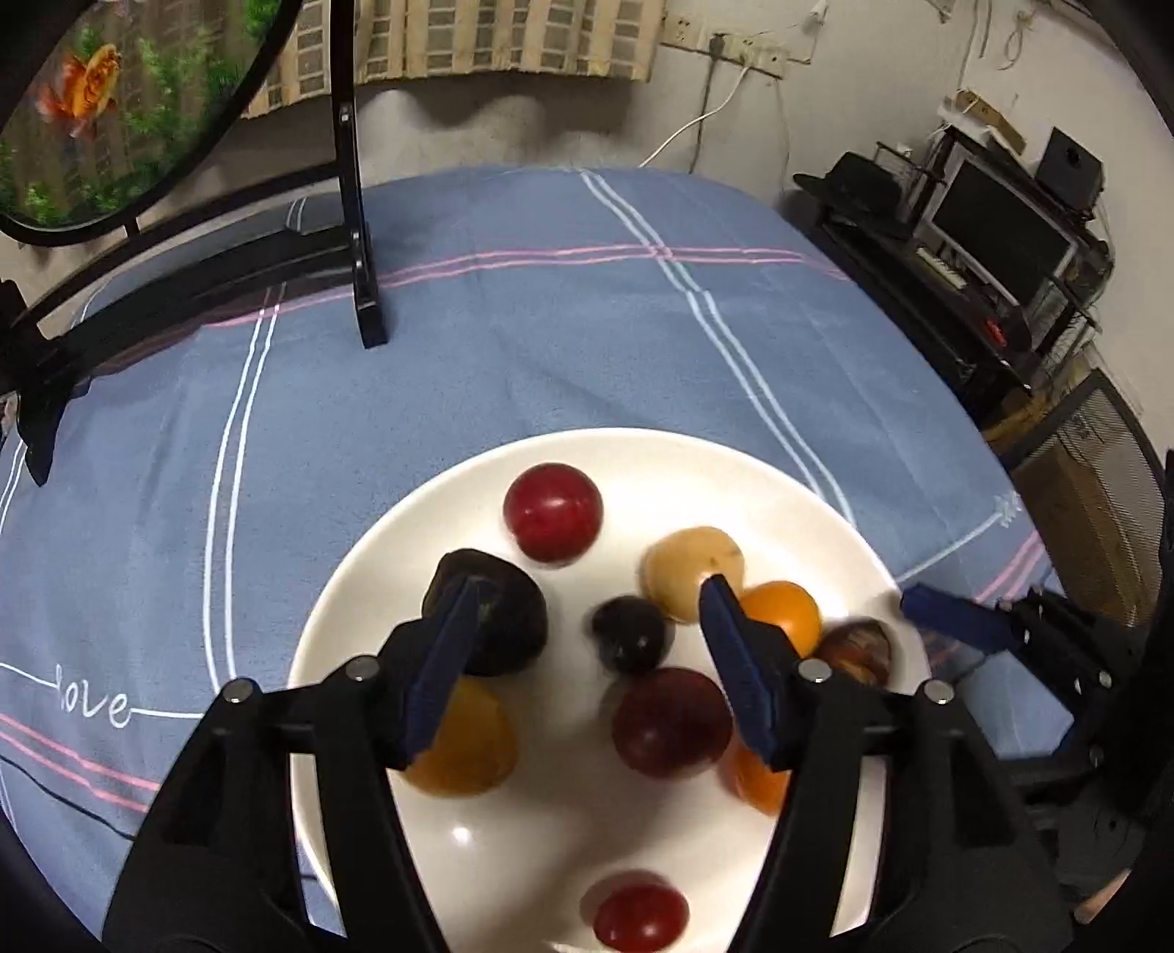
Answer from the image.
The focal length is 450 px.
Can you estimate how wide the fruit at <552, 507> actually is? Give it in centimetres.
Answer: roughly 3.5 centimetres
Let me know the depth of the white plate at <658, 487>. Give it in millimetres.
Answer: roughly 196 millimetres
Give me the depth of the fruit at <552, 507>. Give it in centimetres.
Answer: roughly 15.8 centimetres
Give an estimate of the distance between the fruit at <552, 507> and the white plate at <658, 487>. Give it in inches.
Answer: roughly 2.3 inches
